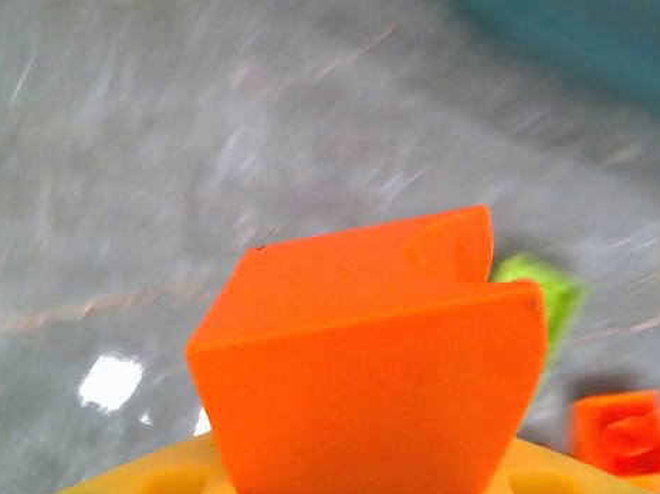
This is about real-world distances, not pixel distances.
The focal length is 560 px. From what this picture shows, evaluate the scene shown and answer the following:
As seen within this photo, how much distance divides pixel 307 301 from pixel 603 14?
199 millimetres

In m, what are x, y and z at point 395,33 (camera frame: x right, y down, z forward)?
(0.024, -0.080, 0.206)

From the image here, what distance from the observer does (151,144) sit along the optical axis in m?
0.208

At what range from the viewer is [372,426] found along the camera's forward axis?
6.4cm

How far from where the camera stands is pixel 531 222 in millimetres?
216

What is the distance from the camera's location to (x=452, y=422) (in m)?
0.064

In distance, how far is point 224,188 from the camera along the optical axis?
0.692 ft

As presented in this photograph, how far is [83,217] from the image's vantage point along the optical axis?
21.1cm

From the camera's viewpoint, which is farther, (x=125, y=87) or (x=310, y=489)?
(x=125, y=87)

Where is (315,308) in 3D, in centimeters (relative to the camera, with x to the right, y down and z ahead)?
(-0.2, 0.7, 6.3)

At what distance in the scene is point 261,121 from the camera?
0.684 feet

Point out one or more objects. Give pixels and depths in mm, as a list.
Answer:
- orange lego brick (372, 393): 62 mm

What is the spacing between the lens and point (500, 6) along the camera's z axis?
8.00 inches

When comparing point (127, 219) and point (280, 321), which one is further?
point (127, 219)

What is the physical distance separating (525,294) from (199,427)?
0.625 ft

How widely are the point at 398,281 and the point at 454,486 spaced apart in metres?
0.026

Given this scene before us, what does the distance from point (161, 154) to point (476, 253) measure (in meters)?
0.159
